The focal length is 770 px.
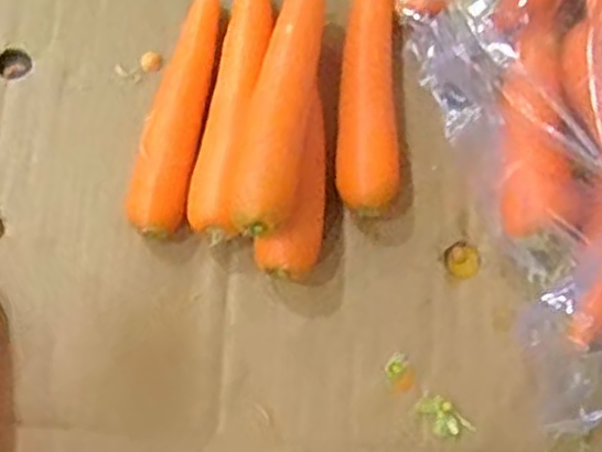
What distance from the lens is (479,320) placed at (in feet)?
1.561

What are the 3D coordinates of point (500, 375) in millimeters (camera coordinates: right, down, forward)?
(116, 88, 462)

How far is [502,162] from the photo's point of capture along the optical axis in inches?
19.11

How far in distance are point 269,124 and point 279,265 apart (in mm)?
80

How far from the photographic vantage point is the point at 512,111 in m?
0.473

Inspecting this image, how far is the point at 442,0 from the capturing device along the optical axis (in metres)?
0.487

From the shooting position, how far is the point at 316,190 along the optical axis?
18.09 inches

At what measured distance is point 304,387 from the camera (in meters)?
0.446

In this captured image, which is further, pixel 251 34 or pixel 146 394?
pixel 251 34

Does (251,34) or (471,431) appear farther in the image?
(251,34)

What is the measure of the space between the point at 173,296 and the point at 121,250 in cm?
4.3

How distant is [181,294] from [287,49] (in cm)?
16.0

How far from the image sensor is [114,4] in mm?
524

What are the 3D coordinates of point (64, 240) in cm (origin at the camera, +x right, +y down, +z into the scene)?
(-14.7, 0.9, 46.7)

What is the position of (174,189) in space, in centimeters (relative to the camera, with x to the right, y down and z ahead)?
(-7.5, -2.2, 45.5)

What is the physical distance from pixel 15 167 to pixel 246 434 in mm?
224

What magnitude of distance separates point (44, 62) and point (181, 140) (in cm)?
12.3

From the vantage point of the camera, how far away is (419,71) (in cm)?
52.0

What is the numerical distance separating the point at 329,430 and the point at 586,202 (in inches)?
7.66

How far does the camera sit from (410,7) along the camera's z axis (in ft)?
1.708
